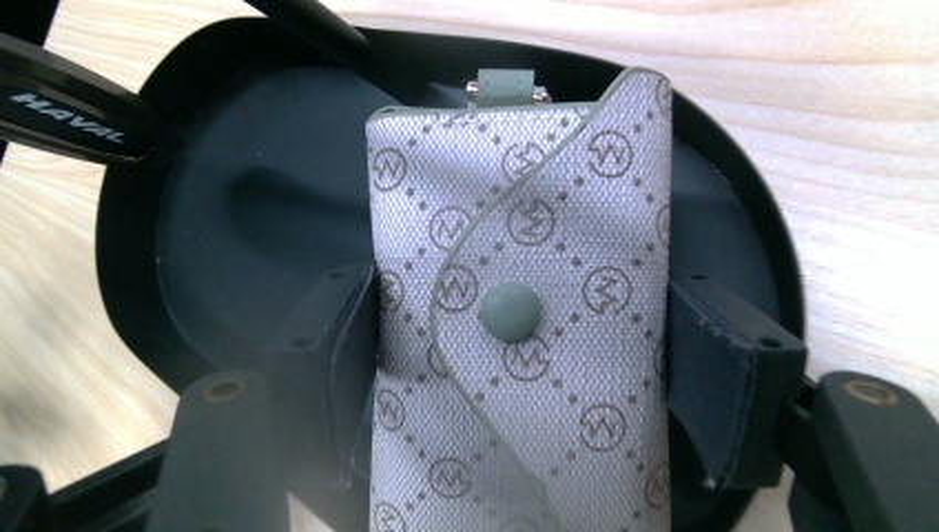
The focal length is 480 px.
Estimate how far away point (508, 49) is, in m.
0.14
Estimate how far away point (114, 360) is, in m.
0.26
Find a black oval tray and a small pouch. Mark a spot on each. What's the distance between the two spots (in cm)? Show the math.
Black oval tray: at (167, 275), depth ~ 24.9 cm
Small pouch: at (521, 333), depth ~ 8.3 cm
Offset in the image plane ~ 16.6 cm
Depth offset = 24.9 - 8.3 = 16.6 cm
Distance = sqrt(offset in the image plane**2 + depth offset**2) = sqrt(16.6**2 + 16.6**2) = 23.5 cm
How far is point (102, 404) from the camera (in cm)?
26.1
